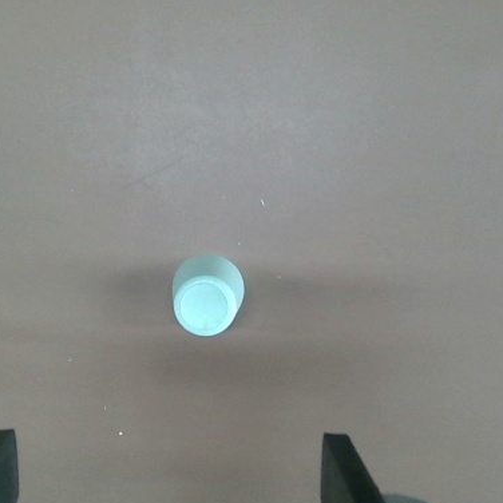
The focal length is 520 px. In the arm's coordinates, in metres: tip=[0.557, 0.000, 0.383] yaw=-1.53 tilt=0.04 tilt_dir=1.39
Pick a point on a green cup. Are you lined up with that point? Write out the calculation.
Green cup: at (206, 297)
Spot straight below the gripper: (208, 287)
Gap right in the image ≈ -0.002 m
Gap up in the image ≈ -0.009 m
Image right, in the arm's axes = (cos(yaw), sin(yaw)) = (cos(-1.53), sin(-1.53)) = (0.041, -0.999)
Image up, in the arm's axes = (-sin(yaw), cos(yaw)) = (0.999, 0.041)
Move = gap right · image right + gap up · image up = -0.002 · (0.041, -0.999) + (-0.009) · (0.999, 0.041) = (-0.009, 0.002) m
Goal = tip + move = (0.557, 0.000) + (-0.009, 0.002) = (0.548, 0.002) m
Distance to move = √((-0.009)² + 0.002²) = 0.009 m
Lined up (within 0.02 m)? 0.009 < 0.02, so yes
